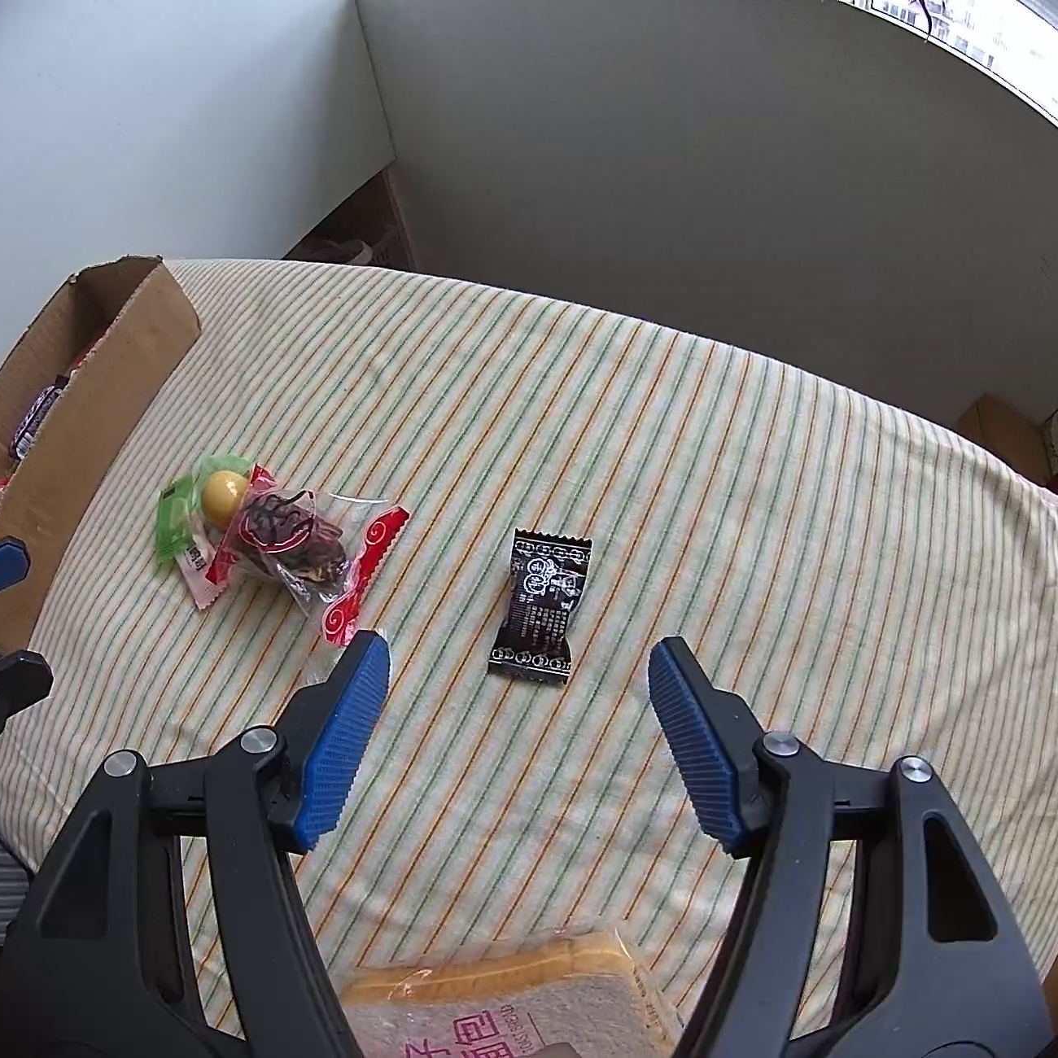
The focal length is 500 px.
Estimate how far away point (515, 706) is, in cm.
16.5
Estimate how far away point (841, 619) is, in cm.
16.3
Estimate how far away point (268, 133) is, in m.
0.40
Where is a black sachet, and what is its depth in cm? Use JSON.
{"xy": [542, 603], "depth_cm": 17.1}
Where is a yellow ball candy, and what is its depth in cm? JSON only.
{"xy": [224, 492], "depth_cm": 19.9}
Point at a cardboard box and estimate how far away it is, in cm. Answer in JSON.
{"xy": [129, 366], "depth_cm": 22.4}
